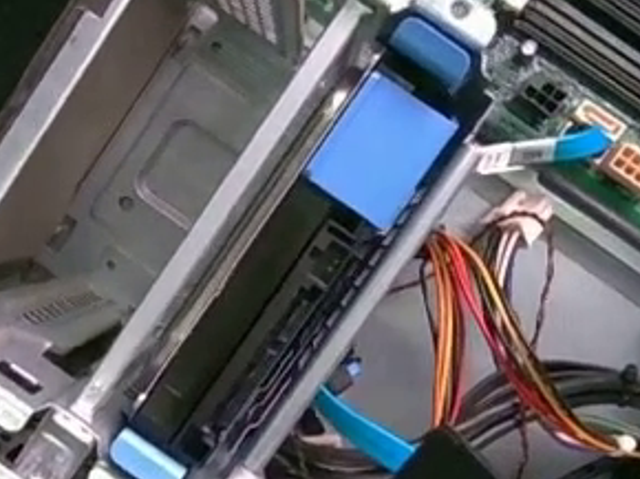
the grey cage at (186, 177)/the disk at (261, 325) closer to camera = The disk
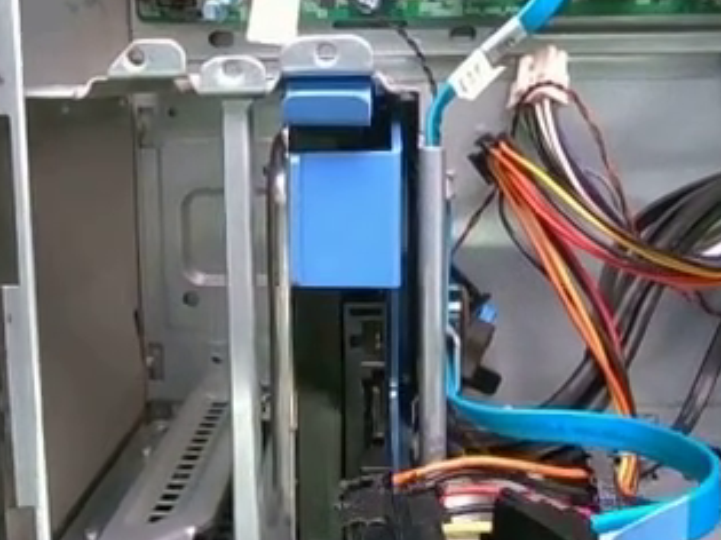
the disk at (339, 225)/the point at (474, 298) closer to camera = The disk at (339, 225)
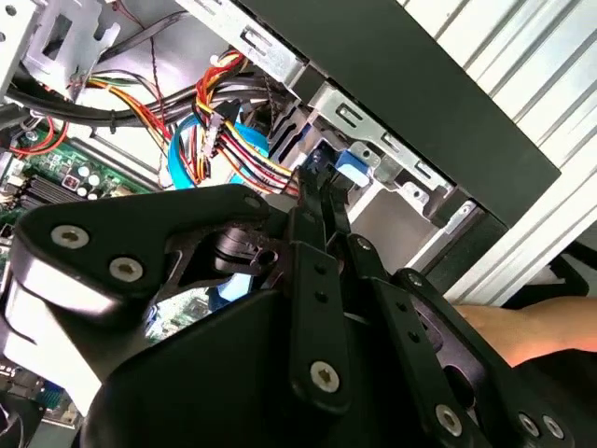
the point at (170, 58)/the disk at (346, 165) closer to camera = The disk at (346, 165)
